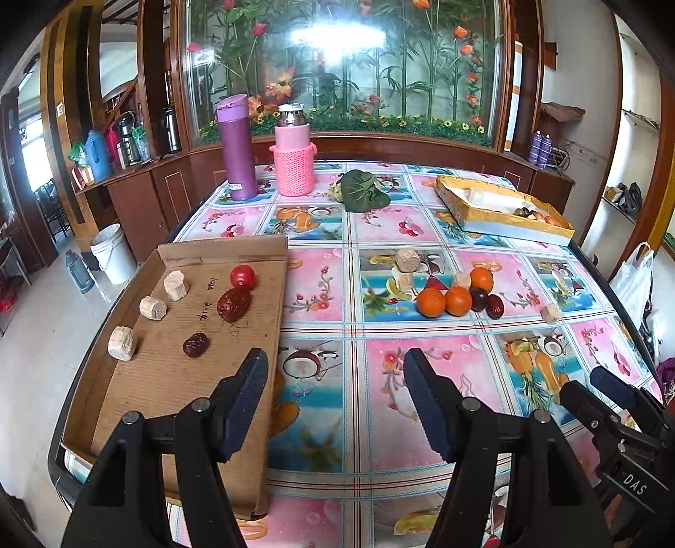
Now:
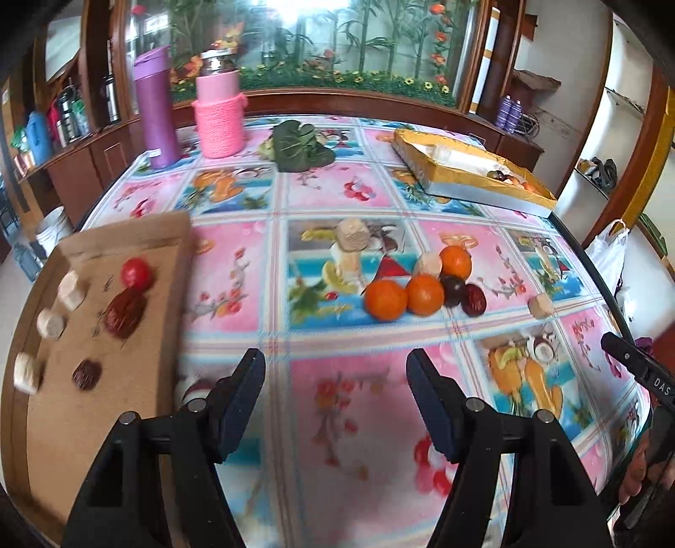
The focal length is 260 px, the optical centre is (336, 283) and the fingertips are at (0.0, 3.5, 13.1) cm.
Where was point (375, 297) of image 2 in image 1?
[423, 301]
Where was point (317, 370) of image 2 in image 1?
[384, 346]
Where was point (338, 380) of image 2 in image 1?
[398, 353]
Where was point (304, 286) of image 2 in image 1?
[374, 294]
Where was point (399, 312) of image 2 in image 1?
[440, 312]
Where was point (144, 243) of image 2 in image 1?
[243, 257]
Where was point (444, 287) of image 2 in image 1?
[472, 296]
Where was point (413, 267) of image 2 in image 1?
[450, 283]
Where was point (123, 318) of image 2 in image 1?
[236, 307]
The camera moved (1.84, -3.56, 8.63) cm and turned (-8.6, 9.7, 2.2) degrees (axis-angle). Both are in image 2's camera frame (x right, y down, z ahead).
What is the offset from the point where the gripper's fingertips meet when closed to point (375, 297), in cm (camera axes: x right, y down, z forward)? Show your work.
Same point in image 1: (423, 301)
Lens distortion: small
Corrected for the turn = (423, 301) rotated by (8.6, -9.7, -2.2) degrees = (376, 259)
Parallax in y = 259 - 297 = -38 px
Pixels from centre = 259 - 283 = -24 px
Depth = (focal length * move down - pixels from centre * move ahead) / parallax = (260 * (-3.56) - (-24) * 8.63) / (-38) = (-925.6 - (-207.12)) / (-38) = -718.48 / (-38) = 18.9 cm
Right of the camera = (x - centre x) * depth / focal length = (375 - 336) * 18.9 / 260 = 2.8 cm
Down from the camera = (y - centre y) * depth / focal length = (297 - 283) * 18.9 / 260 = 1.0 cm
Offset = (right, down, depth) - fingertips = (2.8, 1.0, 18.9) - (0.0, 3.5, 13.1) = (2.8, -2.5, 5.8) cm
Would the fingertips close on that exact spot? no
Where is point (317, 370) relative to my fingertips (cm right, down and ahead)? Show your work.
Same point in image 1: (384, 346)
Lens distortion: small
Corrected for the turn = (384, 346) rotated by (8.6, -9.7, -2.2) degrees = (340, 304)
Parallax in y = 304 - 370 = -66 px
Pixels from centre = 304 - 283 = 21 px
Depth = (focal length * move down - pixels from centre * move ahead) / parallax = (260 * (-3.56) - 21 * 8.63) / (-66) = (-925.6 - 181.23) / (-66) = -1106.83 / (-66) = 16.8 cm
Right of the camera: about -1.3 cm
Down from the camera: about 5.8 cm
Offset = (right, down, depth) - fingertips = (-1.3, 5.8, 16.8) - (0.0, 3.5, 13.1) = (-1.3, 2.3, 3.7) cm
Would the fingertips close on that exact spot? no
